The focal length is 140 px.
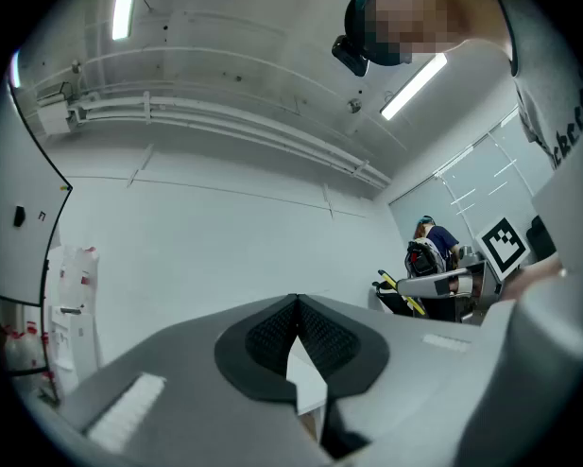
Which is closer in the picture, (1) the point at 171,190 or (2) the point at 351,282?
(1) the point at 171,190

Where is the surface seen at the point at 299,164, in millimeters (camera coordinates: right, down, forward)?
(114, -1057, 2055)

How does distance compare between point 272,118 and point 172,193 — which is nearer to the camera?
point 172,193

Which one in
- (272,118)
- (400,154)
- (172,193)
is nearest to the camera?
(172,193)

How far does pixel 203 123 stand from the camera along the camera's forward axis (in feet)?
3.617

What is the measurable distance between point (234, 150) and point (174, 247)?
1366mm

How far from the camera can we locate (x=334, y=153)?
65.23 inches

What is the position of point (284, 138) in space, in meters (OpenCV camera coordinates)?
(-0.079, -1.078, 1.431)

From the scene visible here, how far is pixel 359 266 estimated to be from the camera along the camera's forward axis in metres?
1.769

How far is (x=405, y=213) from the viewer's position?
80.91 inches

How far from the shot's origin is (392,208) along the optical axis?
2282 mm

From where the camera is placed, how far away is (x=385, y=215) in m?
2.384

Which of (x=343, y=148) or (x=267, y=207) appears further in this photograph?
(x=343, y=148)

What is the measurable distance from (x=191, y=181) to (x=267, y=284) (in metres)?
1.257

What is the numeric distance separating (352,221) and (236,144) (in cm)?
202.0

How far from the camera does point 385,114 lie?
1.219 meters

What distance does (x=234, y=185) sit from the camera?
1428 mm

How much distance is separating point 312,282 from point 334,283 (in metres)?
0.287

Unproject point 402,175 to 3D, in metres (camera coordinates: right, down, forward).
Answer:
(2.018, -1.045, 2.064)

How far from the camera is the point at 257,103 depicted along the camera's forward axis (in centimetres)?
139.2

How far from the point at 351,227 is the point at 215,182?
186.5 centimetres

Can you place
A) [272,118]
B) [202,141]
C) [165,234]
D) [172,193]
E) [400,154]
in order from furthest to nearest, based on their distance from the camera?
[400,154] → [272,118] → [202,141] → [172,193] → [165,234]

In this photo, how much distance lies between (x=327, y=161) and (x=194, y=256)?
1889mm
